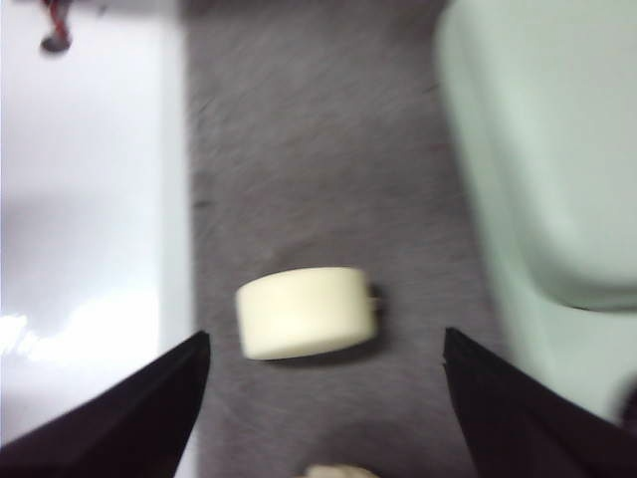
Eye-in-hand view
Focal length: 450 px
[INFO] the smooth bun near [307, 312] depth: 0.19 meters.
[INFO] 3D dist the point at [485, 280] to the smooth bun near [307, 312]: 0.10 meters.
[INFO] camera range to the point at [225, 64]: 0.28 meters.
